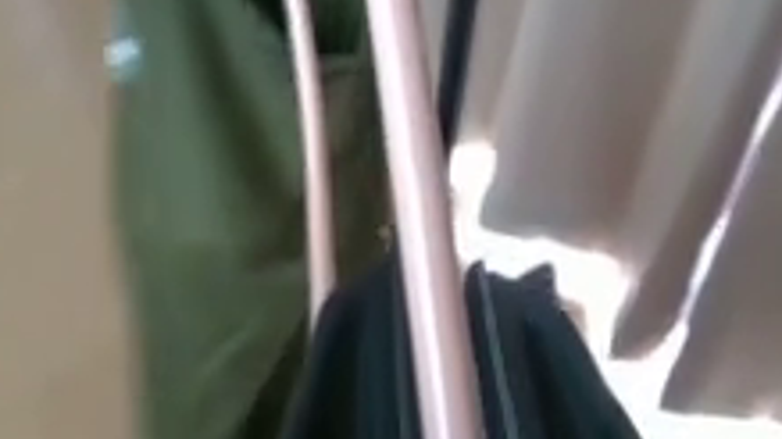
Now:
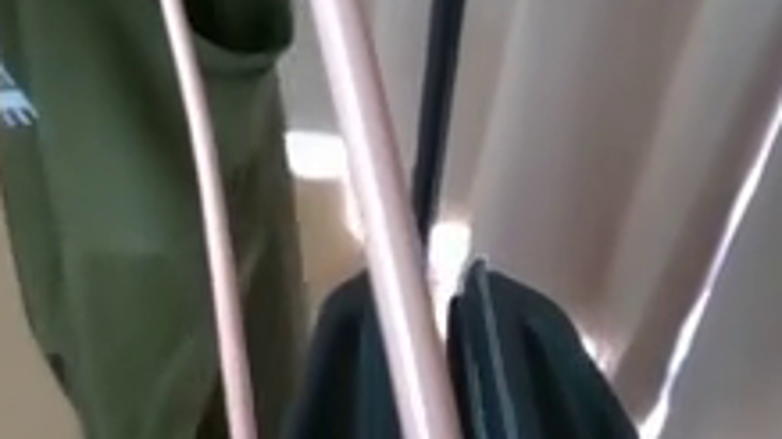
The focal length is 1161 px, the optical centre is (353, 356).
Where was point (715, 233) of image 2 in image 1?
[738, 148]
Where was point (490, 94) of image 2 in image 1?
[515, 9]
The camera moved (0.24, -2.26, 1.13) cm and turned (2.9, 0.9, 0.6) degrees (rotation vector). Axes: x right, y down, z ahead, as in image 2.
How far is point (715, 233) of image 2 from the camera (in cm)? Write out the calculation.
Match in image 1: (738, 148)
Lens distortion: small
With the camera's turn undone = (738, 148) rotated by (-2.9, -0.9, -0.6) degrees = (713, 205)
Parallax in y = 205 - 233 = -28 px
Pixels from centre = 205 - 356 = -151 px
Depth = (focal length * move down - pixels from centre * move ahead) / parallax = (1161 * (-2.26) - (-151) * 1.13) / (-28) = (-2623.86 - (-170.63)) / (-28) = -2453.23 / (-28) = 87.6 cm
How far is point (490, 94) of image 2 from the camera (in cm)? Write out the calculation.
Match in image 1: (515, 9)
Lens distortion: small
With the camera's turn undone = (515, 9) rotated by (-2.9, -0.9, -0.6) degrees = (491, 71)
Parallax in y = 71 - 94 = -23 px
Pixels from centre = 71 - 356 = -285 px
Depth = (focal length * move down - pixels from centre * move ahead) / parallax = (1161 * (-2.26) - (-285) * 1.13) / (-23) = (-2623.86 - (-322.05)) / (-23) = -2301.81 / (-23) = 100.1 cm
